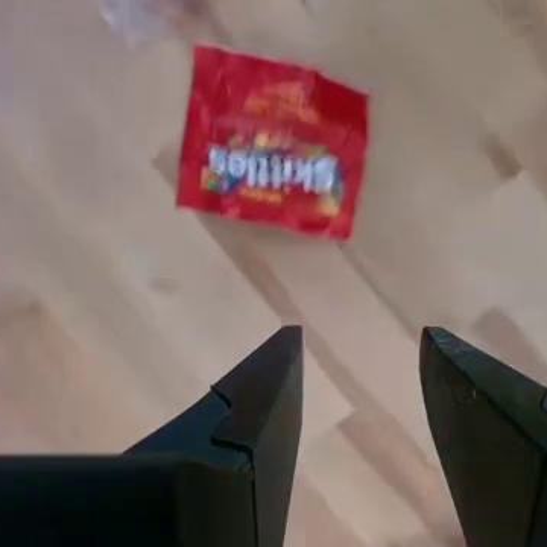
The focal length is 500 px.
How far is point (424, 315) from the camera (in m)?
0.237
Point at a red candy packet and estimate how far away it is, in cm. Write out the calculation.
Pixel: (274, 151)
Endpoints: (187, 125), (364, 161)
Apparent size = √((364 − 187)² + (161 − 125)²) = 181 px
True size ≈ 8.1 cm
Distance = focal length × true size ÷ apparent size = 500 × 8.1 ÷ 181 = 22.4 cm
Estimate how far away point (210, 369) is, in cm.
24.4
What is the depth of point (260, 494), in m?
0.066
